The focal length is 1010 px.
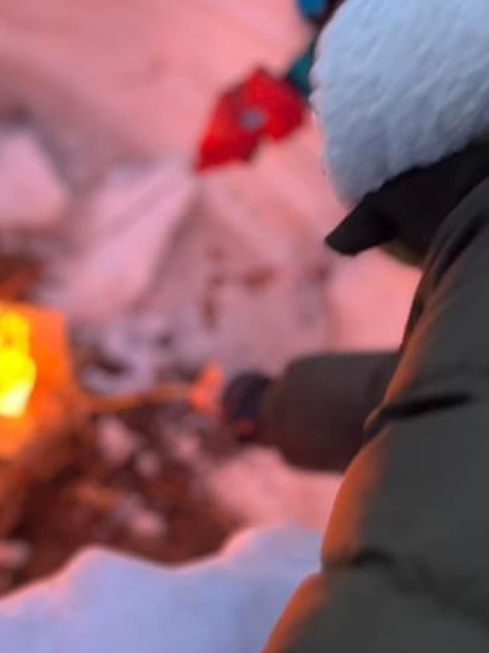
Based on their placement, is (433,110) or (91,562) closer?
(433,110)

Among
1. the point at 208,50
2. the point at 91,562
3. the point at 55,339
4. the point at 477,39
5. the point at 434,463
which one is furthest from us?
the point at 208,50

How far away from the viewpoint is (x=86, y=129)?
6.11 ft

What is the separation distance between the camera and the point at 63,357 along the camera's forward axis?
145 cm

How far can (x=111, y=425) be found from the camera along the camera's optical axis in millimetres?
1640

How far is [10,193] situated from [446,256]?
134cm

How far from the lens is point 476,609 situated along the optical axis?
422 mm

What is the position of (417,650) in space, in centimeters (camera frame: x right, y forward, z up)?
(7, 41, -13)

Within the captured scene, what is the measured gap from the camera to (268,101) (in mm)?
1362

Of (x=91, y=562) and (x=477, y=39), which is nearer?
(x=477, y=39)

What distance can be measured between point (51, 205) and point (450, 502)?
144 centimetres

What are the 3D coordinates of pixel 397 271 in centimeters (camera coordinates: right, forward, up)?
(22, 154, 8)

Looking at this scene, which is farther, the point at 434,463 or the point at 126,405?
the point at 126,405

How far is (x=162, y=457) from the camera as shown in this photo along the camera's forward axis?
5.36 ft

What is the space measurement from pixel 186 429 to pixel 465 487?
1244 mm

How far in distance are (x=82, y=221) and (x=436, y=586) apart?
4.83 feet

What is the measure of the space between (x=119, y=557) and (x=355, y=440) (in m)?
0.29

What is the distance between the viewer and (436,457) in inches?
18.1

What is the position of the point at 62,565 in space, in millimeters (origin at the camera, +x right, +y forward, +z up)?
(-274, 1481, -359)

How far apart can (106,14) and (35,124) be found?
0.24 metres

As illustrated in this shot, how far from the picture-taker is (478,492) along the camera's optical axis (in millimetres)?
438

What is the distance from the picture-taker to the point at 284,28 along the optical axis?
1603mm

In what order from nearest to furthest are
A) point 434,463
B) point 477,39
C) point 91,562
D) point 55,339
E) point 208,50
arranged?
point 434,463 < point 477,39 < point 91,562 < point 55,339 < point 208,50
